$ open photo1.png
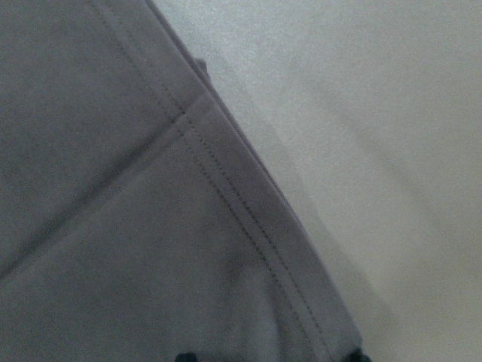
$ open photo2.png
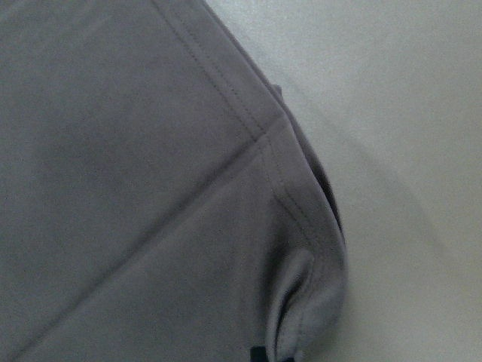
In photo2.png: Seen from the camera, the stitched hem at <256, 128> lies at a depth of 0.181 m.
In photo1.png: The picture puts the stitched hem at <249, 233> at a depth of 0.145 m.
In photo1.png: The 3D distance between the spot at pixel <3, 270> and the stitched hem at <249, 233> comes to 0.108 m.
